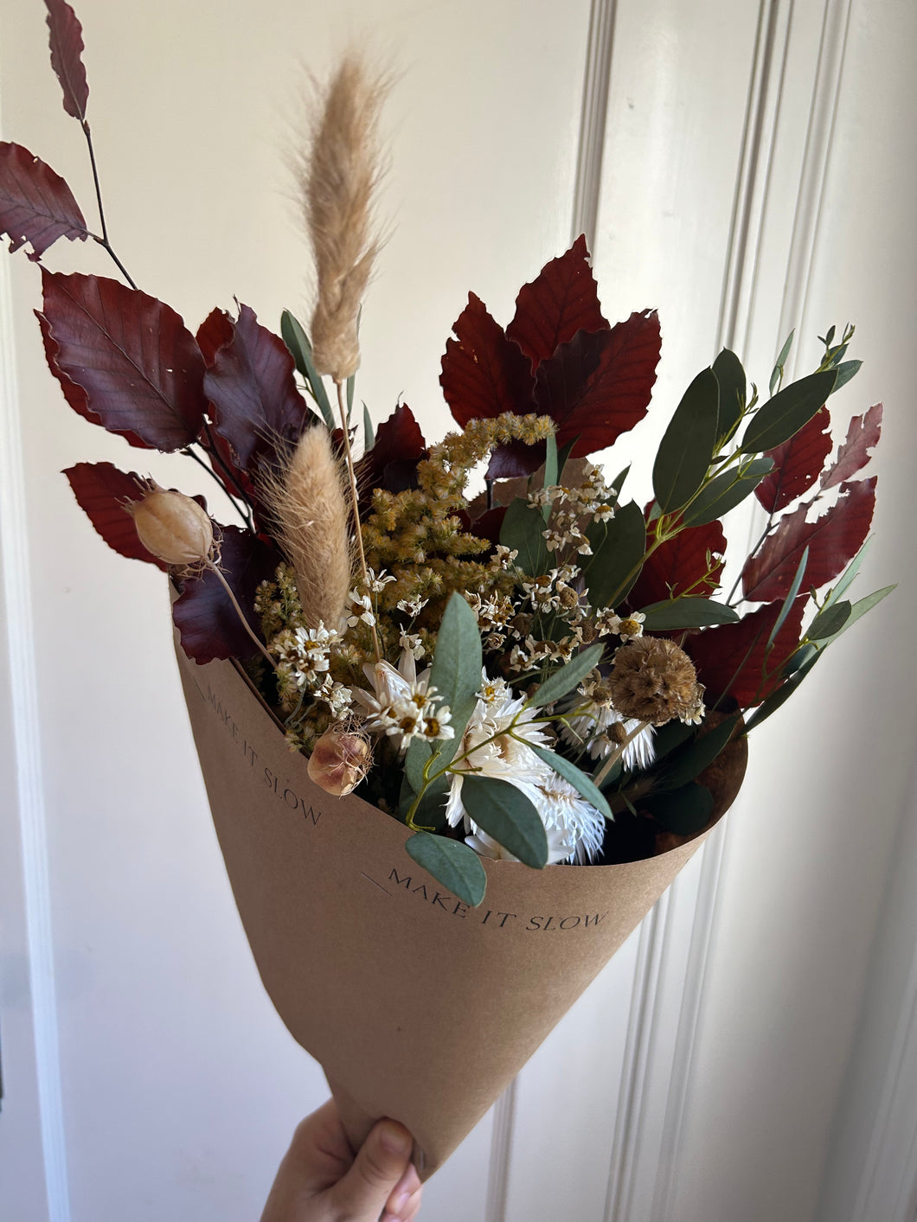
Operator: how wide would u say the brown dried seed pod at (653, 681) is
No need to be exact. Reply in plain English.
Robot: 4 cm wide.
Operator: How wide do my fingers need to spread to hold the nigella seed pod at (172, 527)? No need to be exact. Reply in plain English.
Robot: I'd estimate 3 cm.
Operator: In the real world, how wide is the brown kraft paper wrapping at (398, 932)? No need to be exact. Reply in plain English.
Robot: roughly 26 cm
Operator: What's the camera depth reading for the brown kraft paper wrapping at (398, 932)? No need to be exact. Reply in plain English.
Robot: The brown kraft paper wrapping at (398, 932) sits about 51 cm away.
